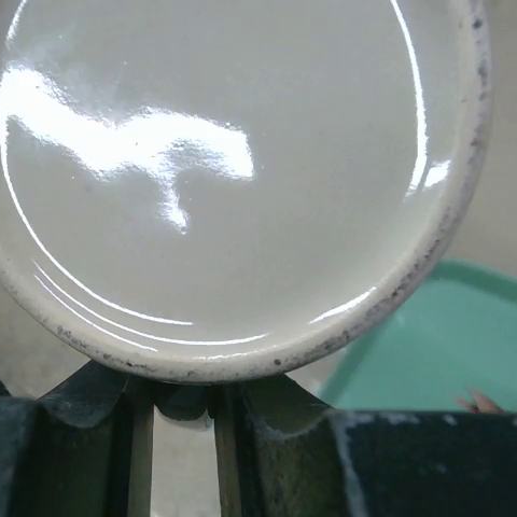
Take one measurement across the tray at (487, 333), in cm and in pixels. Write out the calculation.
True span: about 9.5 cm
Opposite edges: (478, 388), (479, 266)
Span in pixels = sqrt((479 - 478)^2 + (388 - 266)^2) = 122 px
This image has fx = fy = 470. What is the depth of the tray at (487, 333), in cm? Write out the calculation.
Distance = focal length * true span / span in pixels = 470 * 9.5 / 122 = 36.6 cm
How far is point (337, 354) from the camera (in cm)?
39.0
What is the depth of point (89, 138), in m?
0.074
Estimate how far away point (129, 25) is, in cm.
7.5
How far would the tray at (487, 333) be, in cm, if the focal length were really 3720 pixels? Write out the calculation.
Distance = focal length * true span / span in pixels = 3720 * 9.5 / 122 = 289.7 cm
